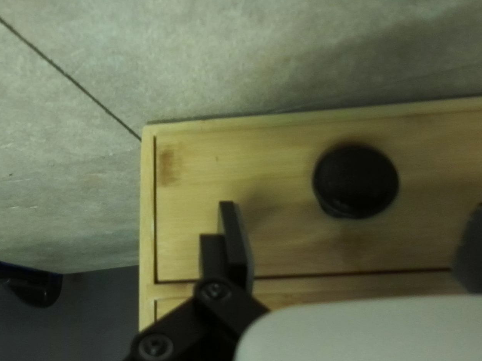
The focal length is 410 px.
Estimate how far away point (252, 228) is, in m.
0.177
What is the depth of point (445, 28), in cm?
14.6
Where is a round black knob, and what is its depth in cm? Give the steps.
Pixel: (355, 180)
Endpoints: (312, 180), (399, 180)
Span in pixels = 399 - 312 = 87 px
Real span: about 3.4 cm
Distance from the camera = focal length * real span / span in pixels = 410 * 3.4 / 87 = 16.0 cm
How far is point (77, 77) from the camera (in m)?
0.167
